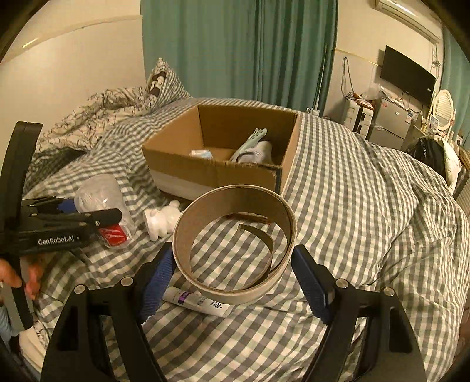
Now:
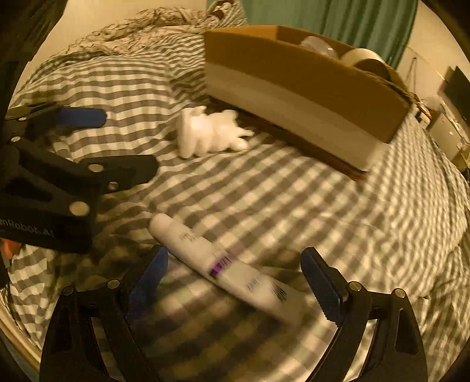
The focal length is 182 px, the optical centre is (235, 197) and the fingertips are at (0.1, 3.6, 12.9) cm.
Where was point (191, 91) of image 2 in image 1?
[146, 185]
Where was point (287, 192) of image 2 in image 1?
[217, 250]
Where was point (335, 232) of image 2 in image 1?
[251, 266]
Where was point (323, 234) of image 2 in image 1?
[243, 269]
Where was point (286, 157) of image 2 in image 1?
[214, 225]
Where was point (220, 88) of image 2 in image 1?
[162, 184]
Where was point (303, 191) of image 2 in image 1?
[227, 246]
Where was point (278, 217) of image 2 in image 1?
[214, 266]
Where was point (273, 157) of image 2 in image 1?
[206, 228]
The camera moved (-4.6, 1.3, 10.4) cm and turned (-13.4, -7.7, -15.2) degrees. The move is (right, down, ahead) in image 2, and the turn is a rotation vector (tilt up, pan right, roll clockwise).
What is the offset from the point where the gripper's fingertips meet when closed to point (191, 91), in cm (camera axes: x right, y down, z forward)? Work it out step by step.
Same point in image 1: (146, 185)
Lens distortion: too large to triangulate
Estimated depth: about 22.7 cm
Right of the camera: about -6.4 cm
Down from the camera: about -15.4 cm
From the fingertips = (right, down, depth) - fingertips = (-6.4, -15.4, 22.7) - (0.1, 3.6, 12.9) = (-6.5, -19.0, 9.8) cm
Is that point where the fingertips would close? no
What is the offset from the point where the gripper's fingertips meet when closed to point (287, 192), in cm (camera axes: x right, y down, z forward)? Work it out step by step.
Same point in image 1: (217, 250)
Lens distortion: too large to triangulate
Estimated depth: about 14.8 cm
Right of the camera: about 4.4 cm
Down from the camera: about -0.4 cm
From the fingertips = (right, down, depth) - fingertips = (4.4, -0.4, 14.8) - (0.1, 3.6, 12.9) = (4.3, -4.0, 1.9) cm
Is that point where the fingertips would close? no
